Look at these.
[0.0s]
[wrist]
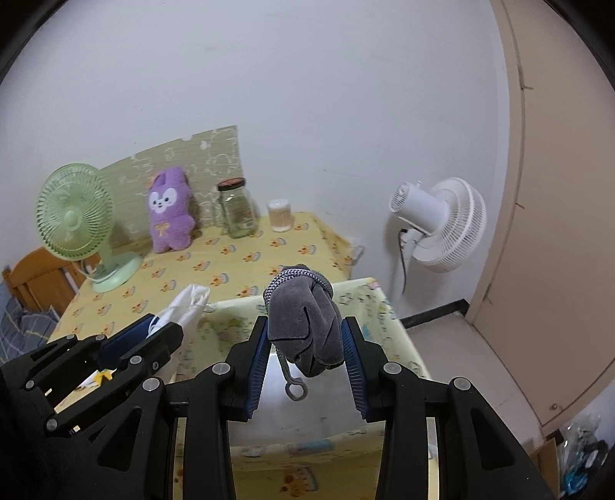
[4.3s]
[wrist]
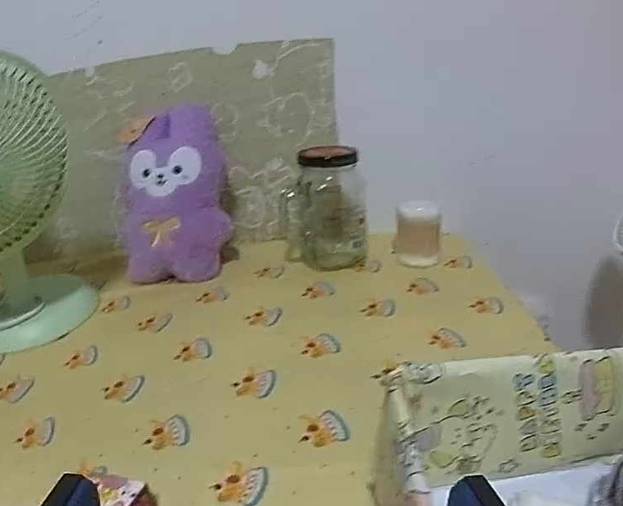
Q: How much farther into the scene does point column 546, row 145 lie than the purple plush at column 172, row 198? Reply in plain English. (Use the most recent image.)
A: The extra depth of point column 546, row 145 over the purple plush at column 172, row 198 is 114 millimetres.
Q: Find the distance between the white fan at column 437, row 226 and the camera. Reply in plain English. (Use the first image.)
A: The white fan at column 437, row 226 is at a depth of 571 millimetres.
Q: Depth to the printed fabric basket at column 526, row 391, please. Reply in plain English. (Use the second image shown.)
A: The distance between the lens and the printed fabric basket at column 526, row 391 is 257 millimetres.
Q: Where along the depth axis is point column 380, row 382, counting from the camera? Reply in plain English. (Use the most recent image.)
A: Along the camera's viewing axis, point column 380, row 382 is 408 millimetres out.
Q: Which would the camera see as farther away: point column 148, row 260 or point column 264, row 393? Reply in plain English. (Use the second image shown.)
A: Checking point column 148, row 260 against point column 264, row 393, the farther from the camera turns out to be point column 148, row 260.
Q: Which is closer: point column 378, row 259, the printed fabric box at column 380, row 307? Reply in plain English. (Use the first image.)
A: Out of point column 378, row 259 and the printed fabric box at column 380, row 307, closest to the camera is the printed fabric box at column 380, row 307.
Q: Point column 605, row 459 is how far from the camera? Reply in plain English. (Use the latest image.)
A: The camera's distance to point column 605, row 459 comes out to 278 millimetres.
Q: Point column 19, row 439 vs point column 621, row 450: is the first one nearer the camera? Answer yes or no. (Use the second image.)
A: No.
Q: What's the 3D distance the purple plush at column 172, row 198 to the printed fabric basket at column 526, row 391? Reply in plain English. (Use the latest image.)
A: The 3D distance between the purple plush at column 172, row 198 and the printed fabric basket at column 526, row 391 comes to 459 millimetres.
